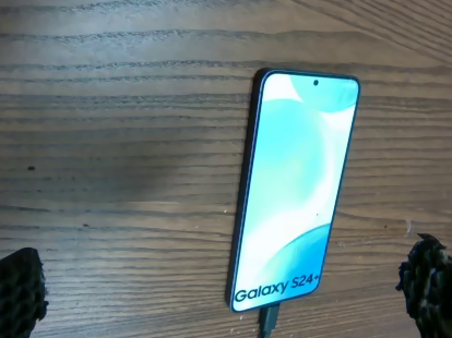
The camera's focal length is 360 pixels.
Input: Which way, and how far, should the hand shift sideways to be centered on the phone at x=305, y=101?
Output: Relative to the jaws, the side-to-side position of the phone at x=305, y=101 is 0.053 metres to the right.
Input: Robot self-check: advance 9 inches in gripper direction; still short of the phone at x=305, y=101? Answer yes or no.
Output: no
